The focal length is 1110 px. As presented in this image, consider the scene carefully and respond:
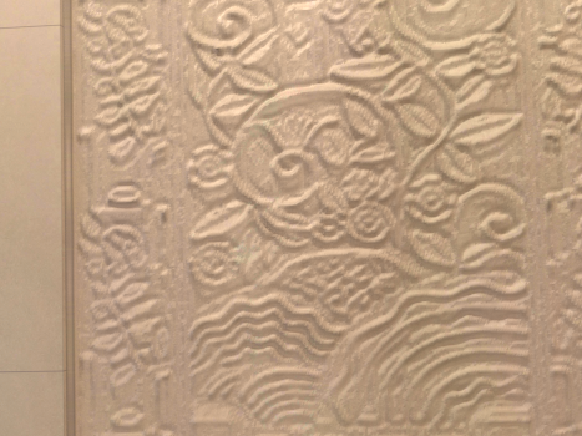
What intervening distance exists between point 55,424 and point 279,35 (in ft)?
2.69

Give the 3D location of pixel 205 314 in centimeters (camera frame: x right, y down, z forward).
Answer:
(-16, 18, 203)

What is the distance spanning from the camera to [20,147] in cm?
207

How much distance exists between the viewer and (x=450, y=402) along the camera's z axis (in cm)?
195

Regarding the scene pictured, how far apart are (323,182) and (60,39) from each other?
559 mm

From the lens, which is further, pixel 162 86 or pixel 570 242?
pixel 162 86

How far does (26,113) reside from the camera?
6.79ft

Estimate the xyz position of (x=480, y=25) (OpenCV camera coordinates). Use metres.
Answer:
(0.34, -0.35, 1.98)

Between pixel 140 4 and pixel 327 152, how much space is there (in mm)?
452

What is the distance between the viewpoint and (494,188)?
1.96m

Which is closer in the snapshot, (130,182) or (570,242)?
(570,242)

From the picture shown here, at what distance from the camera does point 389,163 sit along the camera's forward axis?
1.99m

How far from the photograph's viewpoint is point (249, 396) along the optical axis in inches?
78.9

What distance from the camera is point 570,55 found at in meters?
1.95

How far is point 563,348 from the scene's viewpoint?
6.30 feet

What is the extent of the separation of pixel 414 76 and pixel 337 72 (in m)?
0.14

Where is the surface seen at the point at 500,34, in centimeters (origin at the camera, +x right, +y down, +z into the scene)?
(38, -33, 197)

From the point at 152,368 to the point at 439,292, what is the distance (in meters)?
0.54

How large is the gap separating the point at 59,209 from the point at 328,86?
0.54m

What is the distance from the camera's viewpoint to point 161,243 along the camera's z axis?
2.04 meters
